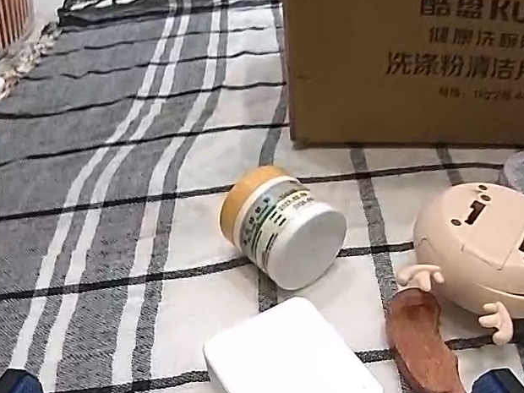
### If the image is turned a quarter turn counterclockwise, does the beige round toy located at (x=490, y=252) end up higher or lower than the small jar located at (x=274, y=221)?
higher

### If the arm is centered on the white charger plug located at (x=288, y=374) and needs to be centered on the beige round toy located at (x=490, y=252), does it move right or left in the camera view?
right

